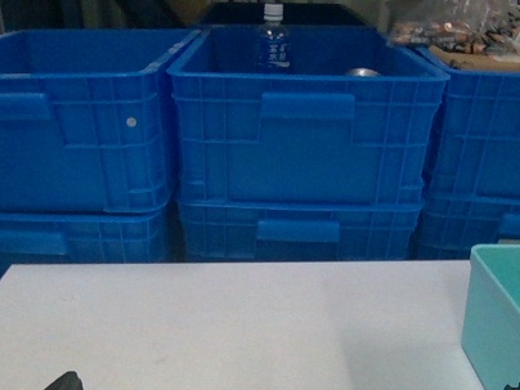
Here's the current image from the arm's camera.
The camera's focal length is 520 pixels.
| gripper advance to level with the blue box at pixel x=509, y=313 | 23.8 centimeters |
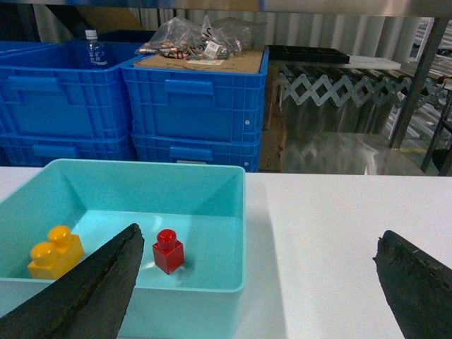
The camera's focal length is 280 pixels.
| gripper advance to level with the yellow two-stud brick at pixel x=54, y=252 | 17.6 centimeters |
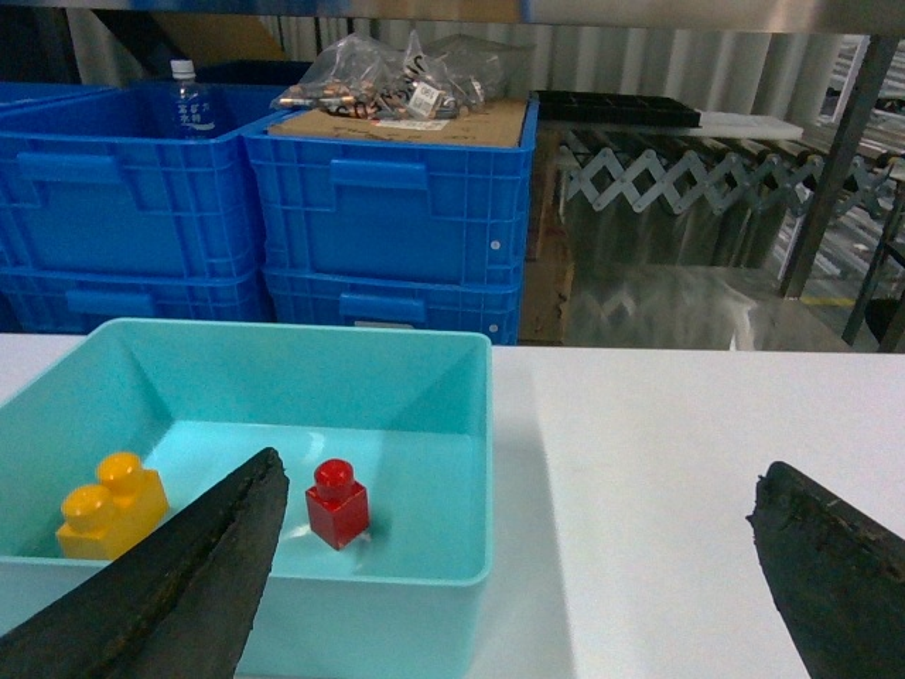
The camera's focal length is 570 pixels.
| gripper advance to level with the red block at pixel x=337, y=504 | 19.7 centimeters |
